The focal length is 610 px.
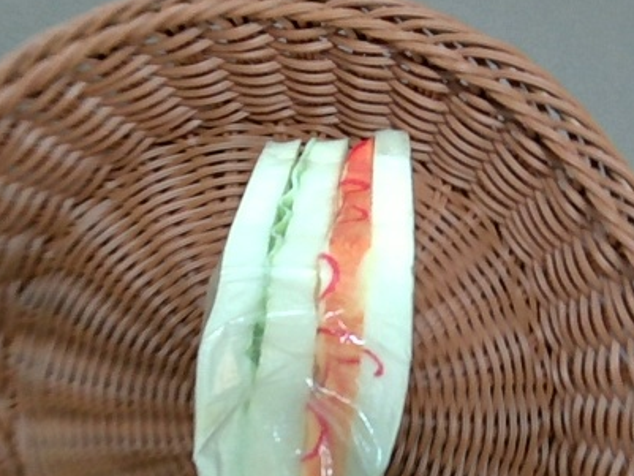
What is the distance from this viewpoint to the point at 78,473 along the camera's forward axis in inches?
9.61

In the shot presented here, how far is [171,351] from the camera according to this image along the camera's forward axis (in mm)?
247

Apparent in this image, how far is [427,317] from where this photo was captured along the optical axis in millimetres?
235

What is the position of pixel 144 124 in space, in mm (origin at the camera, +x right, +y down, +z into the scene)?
(-64, -42, 236)

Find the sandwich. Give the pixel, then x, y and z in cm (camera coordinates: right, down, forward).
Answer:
(307, 399), at (-0.2, 3.7, 13.9)

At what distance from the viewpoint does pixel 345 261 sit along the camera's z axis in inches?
6.34

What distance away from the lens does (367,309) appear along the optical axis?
0.15m

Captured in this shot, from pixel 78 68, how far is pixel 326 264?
0.367 feet

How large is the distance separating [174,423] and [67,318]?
0.06 meters

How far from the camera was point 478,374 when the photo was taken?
230 mm

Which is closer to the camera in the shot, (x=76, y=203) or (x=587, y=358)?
(x=587, y=358)

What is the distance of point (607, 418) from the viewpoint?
206 millimetres

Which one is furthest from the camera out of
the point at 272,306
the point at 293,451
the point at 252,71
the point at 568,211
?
the point at 252,71

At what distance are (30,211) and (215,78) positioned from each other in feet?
0.28

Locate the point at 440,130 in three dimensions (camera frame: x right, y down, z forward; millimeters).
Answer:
(44, -38, 220)

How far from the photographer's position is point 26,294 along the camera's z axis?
0.819ft

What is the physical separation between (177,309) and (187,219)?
36mm

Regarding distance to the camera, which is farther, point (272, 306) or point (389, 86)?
point (389, 86)

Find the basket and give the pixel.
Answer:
(544, 271)
